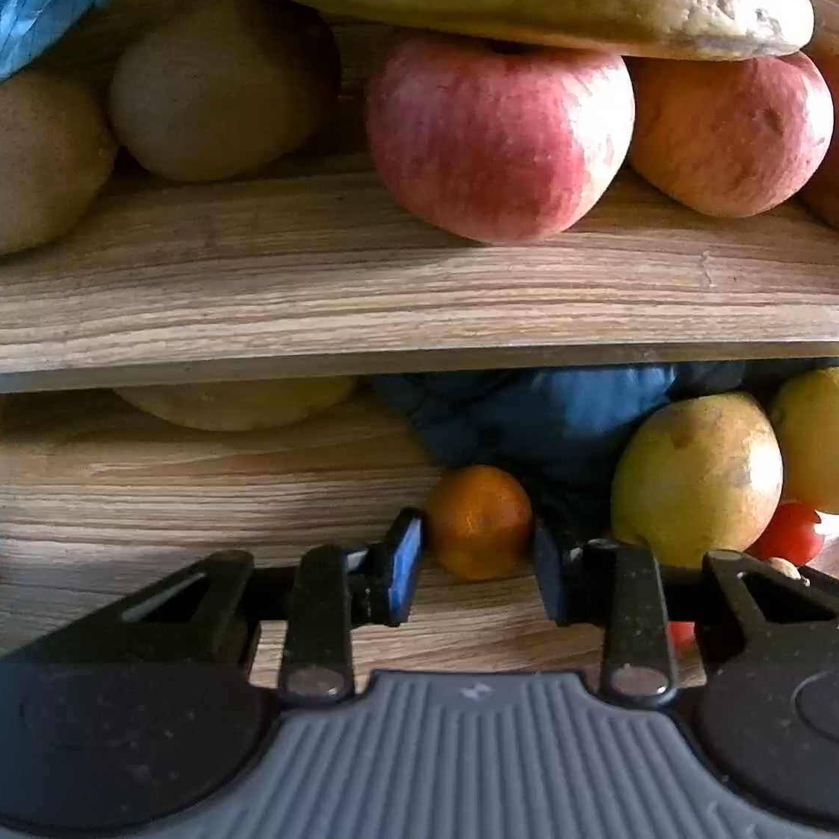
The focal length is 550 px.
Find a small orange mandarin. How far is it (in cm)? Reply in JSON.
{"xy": [478, 521], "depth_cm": 14.1}
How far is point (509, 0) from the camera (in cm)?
7.3
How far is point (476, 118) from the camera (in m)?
0.091
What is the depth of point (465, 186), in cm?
10.0
